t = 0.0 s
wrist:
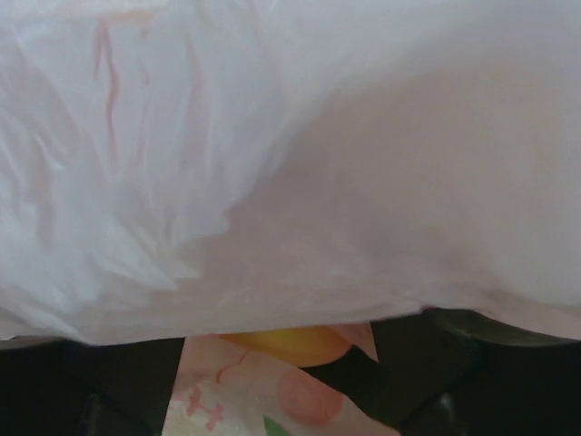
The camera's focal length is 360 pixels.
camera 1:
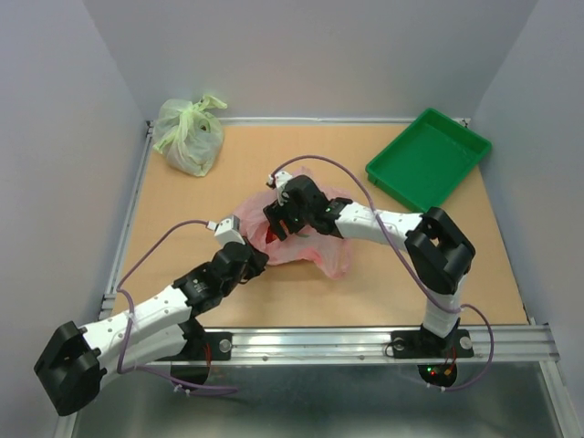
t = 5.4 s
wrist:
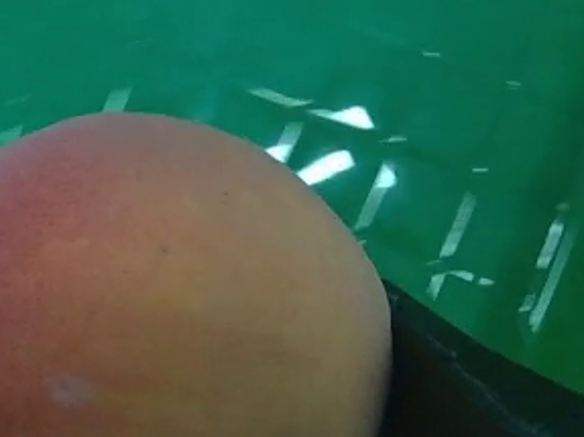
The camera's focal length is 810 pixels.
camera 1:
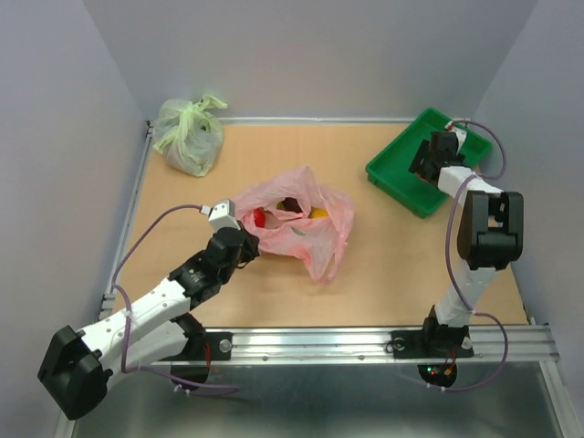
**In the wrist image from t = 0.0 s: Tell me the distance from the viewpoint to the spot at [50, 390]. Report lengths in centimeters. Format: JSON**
{"value_cm": 5.9}

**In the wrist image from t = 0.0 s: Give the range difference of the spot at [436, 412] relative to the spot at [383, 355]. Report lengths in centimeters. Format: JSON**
{"value_cm": -4.1}

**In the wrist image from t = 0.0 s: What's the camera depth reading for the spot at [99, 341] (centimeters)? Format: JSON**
{"value_cm": 7.4}

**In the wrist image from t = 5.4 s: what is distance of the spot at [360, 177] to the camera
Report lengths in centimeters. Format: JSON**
{"value_cm": 24.3}

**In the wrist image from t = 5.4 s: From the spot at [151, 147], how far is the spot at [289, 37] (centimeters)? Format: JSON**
{"value_cm": 14.1}

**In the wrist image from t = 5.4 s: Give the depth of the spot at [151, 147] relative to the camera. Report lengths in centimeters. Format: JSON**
{"value_cm": 11.0}

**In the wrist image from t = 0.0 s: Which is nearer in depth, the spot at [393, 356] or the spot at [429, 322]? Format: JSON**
{"value": "spot at [429, 322]"}

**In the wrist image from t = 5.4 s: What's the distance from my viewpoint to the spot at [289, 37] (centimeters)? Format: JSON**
{"value_cm": 24.3}

